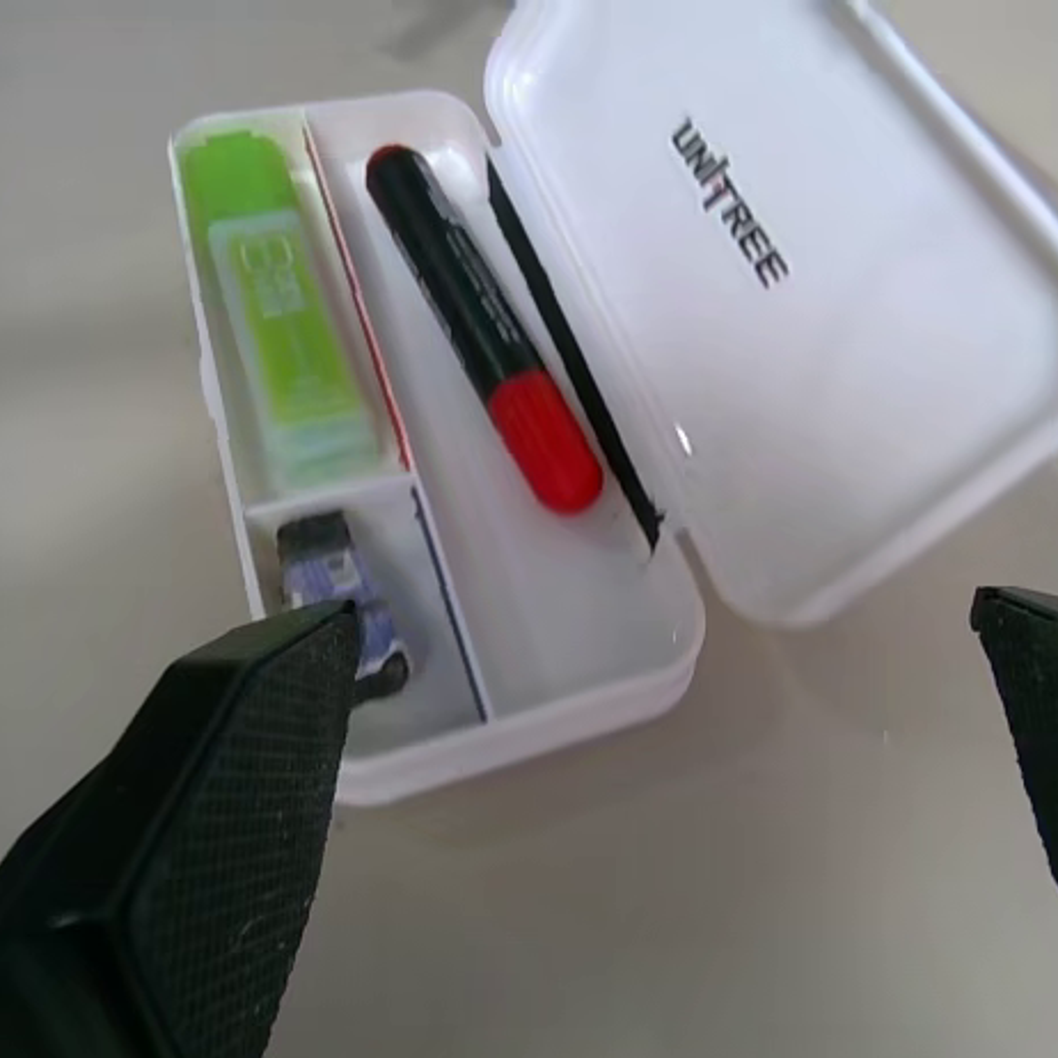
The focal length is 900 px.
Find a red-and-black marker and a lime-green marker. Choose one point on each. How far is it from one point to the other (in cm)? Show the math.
Red-and-black marker: at (543, 436), depth ~ 22.1 cm
Lime-green marker: at (314, 417), depth ~ 21.3 cm
Gap across the image ~ 5.4 cm
Depth gap = 22.1 - 21.3 = 0.8 cm
Distance = sqrt(gap across the image**2 + depth gap**2) = sqrt(5.4**2 + 0.8**2) = 5.5 cm
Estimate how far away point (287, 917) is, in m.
0.078
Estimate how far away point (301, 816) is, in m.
0.081
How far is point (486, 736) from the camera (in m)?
0.183
